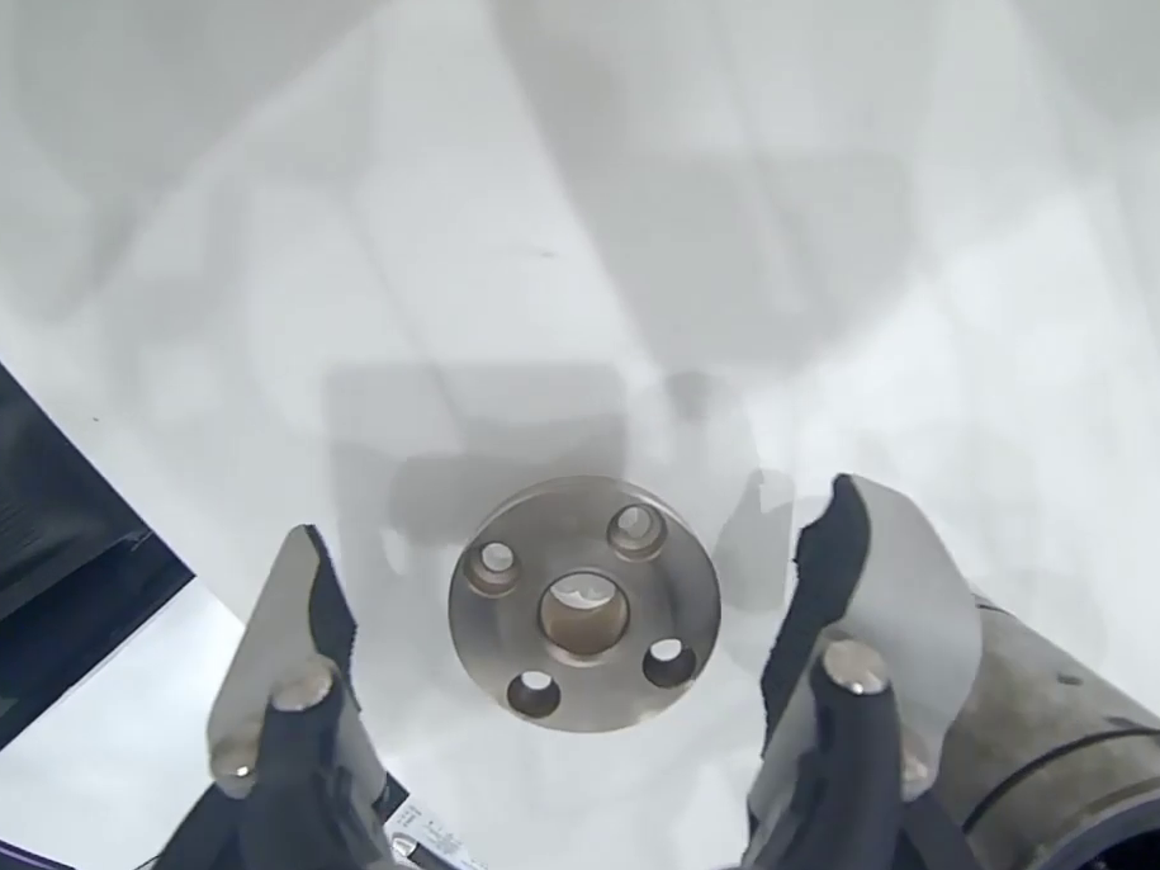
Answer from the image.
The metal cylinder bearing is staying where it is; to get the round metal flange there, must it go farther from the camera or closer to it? closer
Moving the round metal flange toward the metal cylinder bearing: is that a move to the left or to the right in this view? right
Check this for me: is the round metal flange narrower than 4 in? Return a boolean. true
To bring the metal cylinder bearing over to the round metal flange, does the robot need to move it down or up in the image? up
